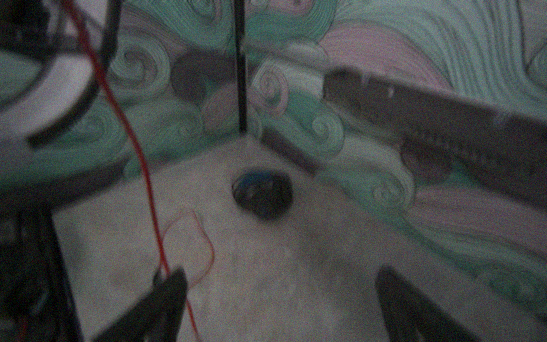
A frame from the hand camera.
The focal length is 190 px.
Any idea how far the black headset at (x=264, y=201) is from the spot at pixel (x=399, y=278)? It comes to 477 mm.
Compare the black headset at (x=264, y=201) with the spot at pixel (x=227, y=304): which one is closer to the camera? The closer one is the spot at pixel (x=227, y=304).
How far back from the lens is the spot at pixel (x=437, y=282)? The spot at pixel (x=437, y=282) sits about 506 mm away.
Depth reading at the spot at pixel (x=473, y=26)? Around 376 mm.
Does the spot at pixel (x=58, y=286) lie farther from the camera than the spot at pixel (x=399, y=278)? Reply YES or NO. YES
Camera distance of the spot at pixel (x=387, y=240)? Roughly 588 mm from the viewpoint.
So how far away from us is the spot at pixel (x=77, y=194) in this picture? The depth is 628 mm.
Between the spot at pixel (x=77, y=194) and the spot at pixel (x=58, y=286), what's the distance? roughly 317 mm
